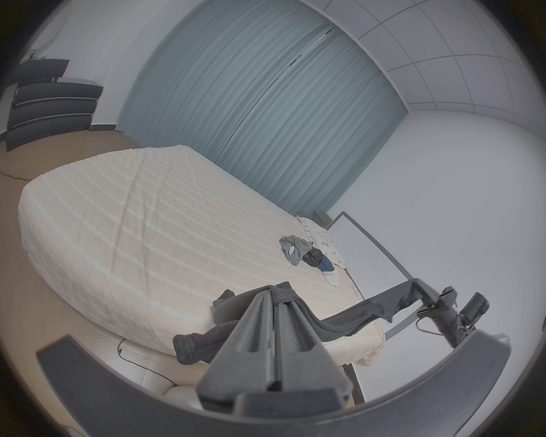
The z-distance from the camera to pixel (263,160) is 1.75 m.
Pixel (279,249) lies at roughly 0.88 m from the camera.
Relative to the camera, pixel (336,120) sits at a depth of 1.58 m.
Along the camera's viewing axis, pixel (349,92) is 1.40 m out.
